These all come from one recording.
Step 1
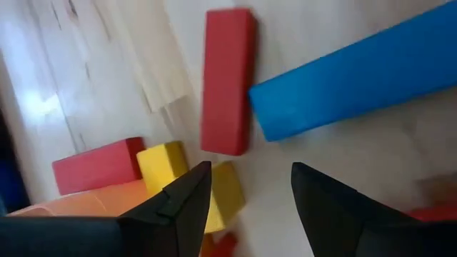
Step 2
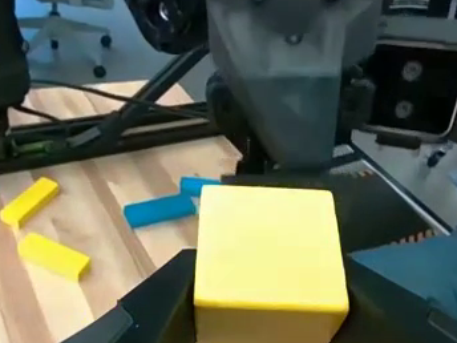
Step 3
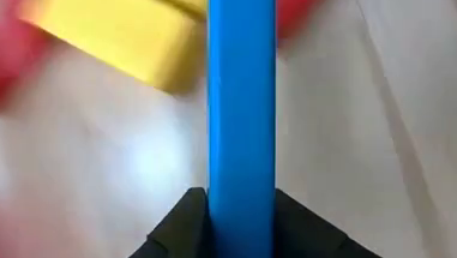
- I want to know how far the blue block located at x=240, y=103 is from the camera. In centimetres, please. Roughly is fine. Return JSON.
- {"value_cm": 8}
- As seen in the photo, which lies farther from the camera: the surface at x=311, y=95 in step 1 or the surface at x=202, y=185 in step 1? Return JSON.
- {"value": "surface at x=311, y=95 in step 1"}
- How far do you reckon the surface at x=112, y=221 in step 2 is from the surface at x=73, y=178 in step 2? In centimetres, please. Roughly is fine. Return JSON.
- {"value_cm": 9}
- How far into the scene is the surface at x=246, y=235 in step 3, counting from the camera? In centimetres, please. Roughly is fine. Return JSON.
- {"value_cm": 8}
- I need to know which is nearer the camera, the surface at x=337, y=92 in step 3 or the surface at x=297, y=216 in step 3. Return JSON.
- {"value": "surface at x=297, y=216 in step 3"}
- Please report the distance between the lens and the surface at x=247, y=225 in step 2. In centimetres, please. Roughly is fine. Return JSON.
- {"value_cm": 9}
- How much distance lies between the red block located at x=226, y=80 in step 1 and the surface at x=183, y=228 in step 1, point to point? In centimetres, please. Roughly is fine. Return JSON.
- {"value_cm": 8}
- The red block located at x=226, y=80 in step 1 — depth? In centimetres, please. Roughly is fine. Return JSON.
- {"value_cm": 12}
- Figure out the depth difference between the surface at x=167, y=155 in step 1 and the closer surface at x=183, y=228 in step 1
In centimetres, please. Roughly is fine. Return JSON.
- {"value_cm": 8}
